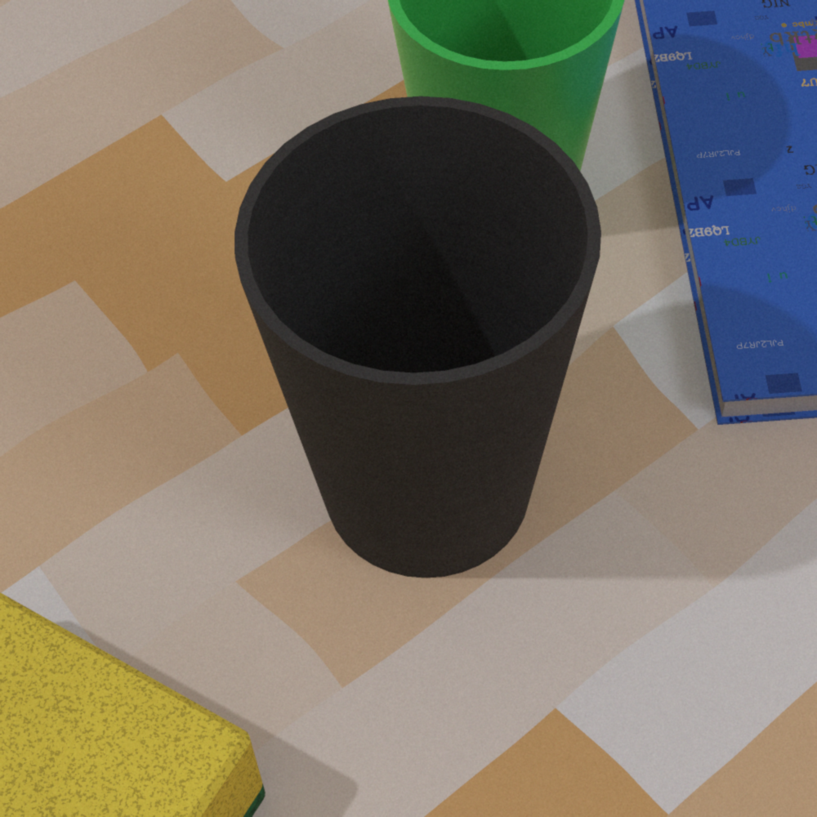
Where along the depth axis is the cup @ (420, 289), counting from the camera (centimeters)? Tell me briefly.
It's about 45.0 cm away.
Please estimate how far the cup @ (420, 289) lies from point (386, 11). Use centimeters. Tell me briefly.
Around 16.5 cm, point to point.
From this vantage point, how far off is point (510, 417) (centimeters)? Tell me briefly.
The depth is 38.6 cm.
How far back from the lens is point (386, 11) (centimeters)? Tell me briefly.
It's about 57.8 cm away.
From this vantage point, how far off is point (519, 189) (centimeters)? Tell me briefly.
That's 41.0 cm.
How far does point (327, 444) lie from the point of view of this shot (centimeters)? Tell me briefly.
I'd estimate 40.3 cm.
